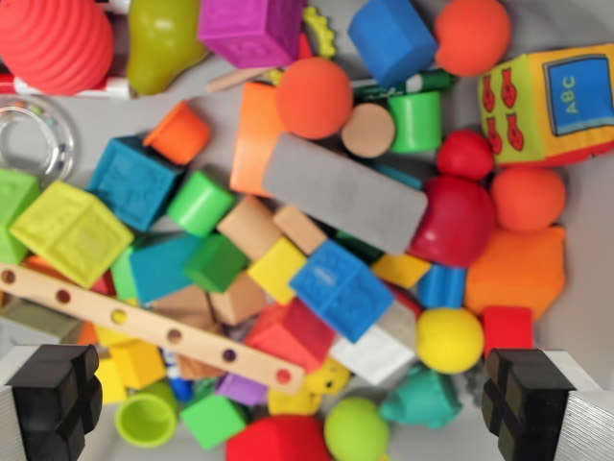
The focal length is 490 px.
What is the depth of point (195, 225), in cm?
40.9
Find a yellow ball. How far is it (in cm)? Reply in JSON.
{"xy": [451, 335], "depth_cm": 43.0}
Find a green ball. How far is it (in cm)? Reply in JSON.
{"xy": [357, 434], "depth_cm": 44.8}
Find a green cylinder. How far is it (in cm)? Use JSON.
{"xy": [416, 112], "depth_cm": 39.4}
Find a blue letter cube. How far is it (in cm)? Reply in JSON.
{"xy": [336, 283], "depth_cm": 37.8}
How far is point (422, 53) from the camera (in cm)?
37.4
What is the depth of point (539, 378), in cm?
9.6
